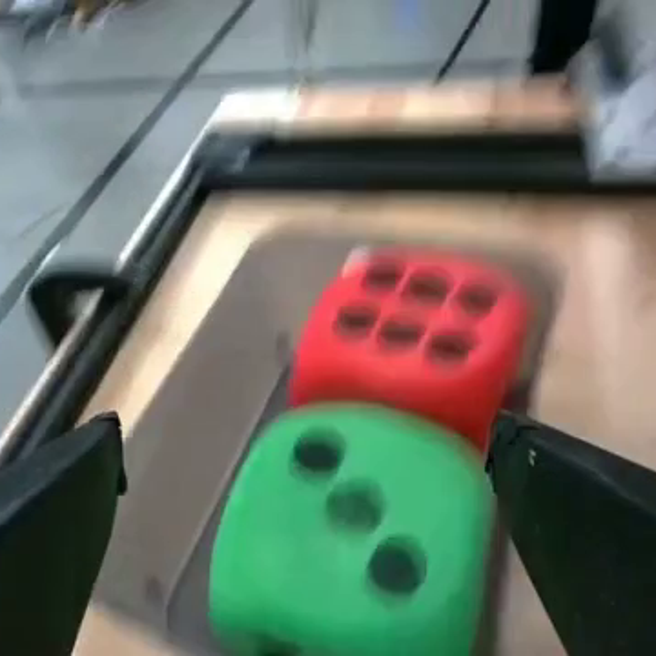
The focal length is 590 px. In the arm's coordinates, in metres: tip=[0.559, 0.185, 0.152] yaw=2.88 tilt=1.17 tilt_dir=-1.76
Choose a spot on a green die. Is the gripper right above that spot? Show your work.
Green die: at (350, 531)
Where the gripper would land: (342, 601)
Offset right in the image ≈ 0.005 m
Offset up in the image ≈ 0.019 m
Image right, in the arm's axes = (cos(yaw), sin(yaw)) = (cos(2.88), sin(2.88)) = (-0.966, 0.259)
Image up, in the arm's axes = (-sin(yaw), cos(yaw)) = (-0.259, -0.966)
Move = offset right * image right + offset up * image up = 0.005 * (-0.966, 0.259) + 0.019 * (-0.259, -0.966) = (-0.010, -0.017) m
New position = tip + move = (0.559, 0.185) + (-0.010, -0.017) = (0.549, 0.168) m
Length of the move = sqrt((-0.010)^2 + (-0.017)^2) = 0.01972 m
Lined up (within 0.02 m)? 0.01972 < 0.02, so yes
